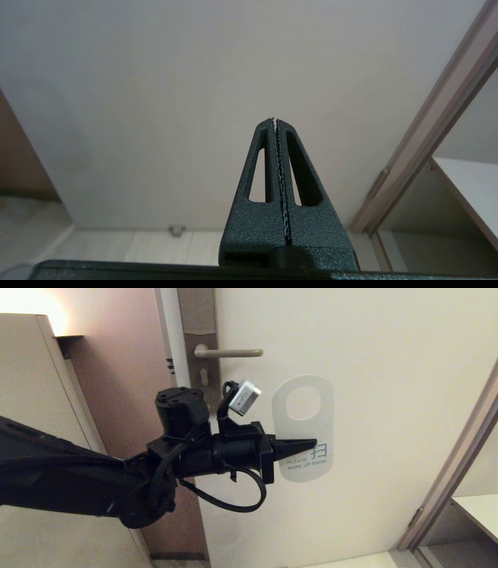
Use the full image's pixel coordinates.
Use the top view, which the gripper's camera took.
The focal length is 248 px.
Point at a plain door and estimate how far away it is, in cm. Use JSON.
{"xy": [194, 77], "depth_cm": 49.1}
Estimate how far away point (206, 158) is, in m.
0.63
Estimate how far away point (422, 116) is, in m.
0.56
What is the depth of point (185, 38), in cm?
44.4
